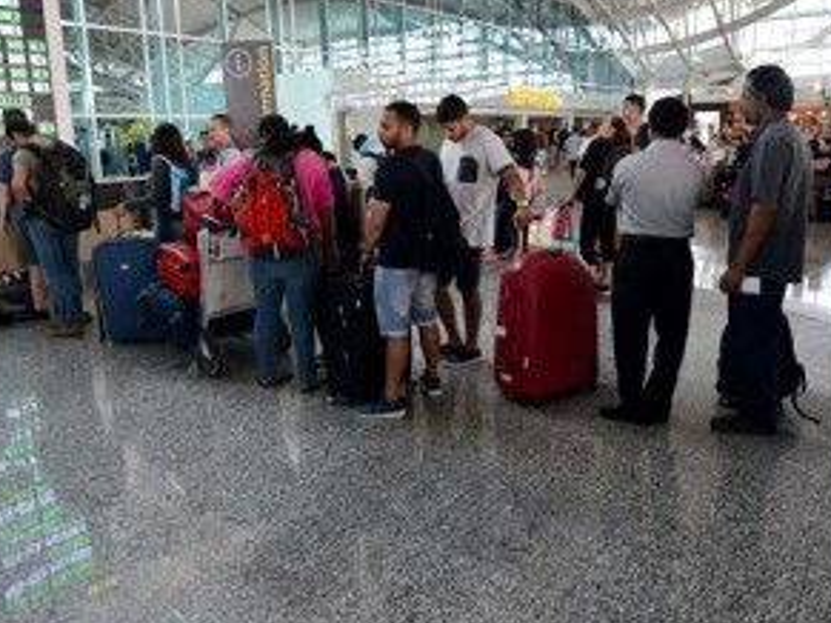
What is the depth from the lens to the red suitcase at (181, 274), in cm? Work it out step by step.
Opposite edges: (179, 241), (179, 296)
Real size across the line of sight ≈ 34.3 cm
Size in pixels = 296 − 241 = 55 px
Focal length ≈ 710 px
Distance from the camera = focal length × real size ÷ size in pixels = 710 × 34.3 ÷ 55 = 442.8 cm
